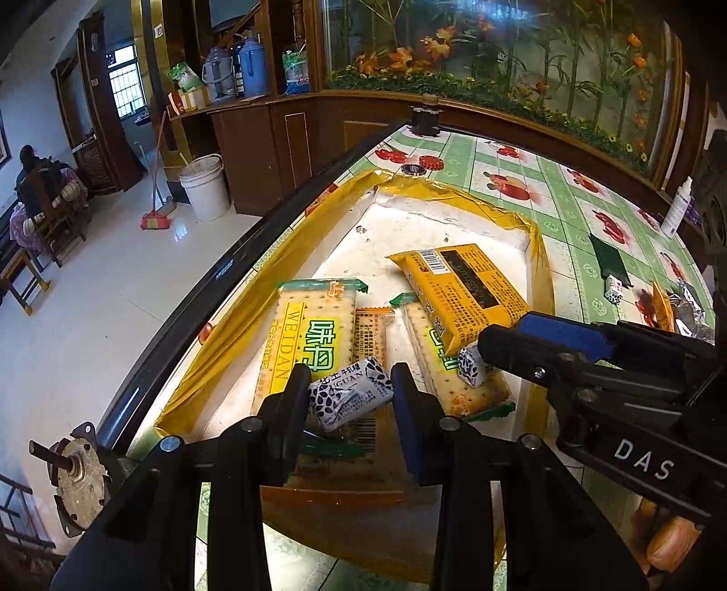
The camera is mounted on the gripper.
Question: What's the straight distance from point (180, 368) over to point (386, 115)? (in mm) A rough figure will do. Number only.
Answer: 1304

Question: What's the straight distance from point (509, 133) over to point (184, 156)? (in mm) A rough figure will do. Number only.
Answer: 2002

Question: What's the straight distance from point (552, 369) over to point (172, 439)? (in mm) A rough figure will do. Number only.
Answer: 127

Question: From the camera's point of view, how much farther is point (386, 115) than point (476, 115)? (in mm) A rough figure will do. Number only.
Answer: 162

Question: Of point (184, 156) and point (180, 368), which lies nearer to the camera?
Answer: point (180, 368)

